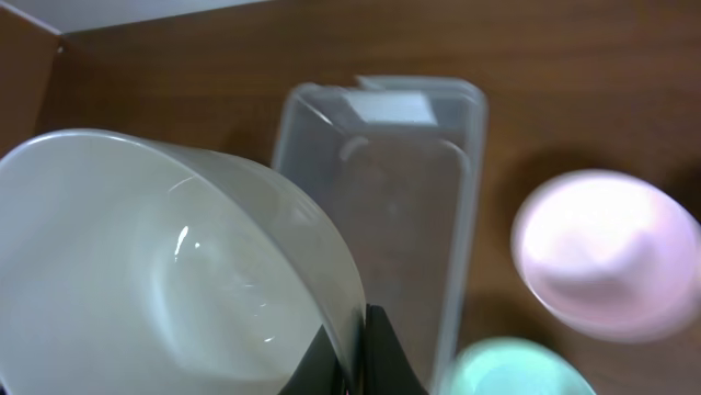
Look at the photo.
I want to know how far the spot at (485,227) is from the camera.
34.9 cm
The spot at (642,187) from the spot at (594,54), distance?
14.9 cm
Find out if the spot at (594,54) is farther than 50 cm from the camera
no
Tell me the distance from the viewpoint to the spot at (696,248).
26.2 cm
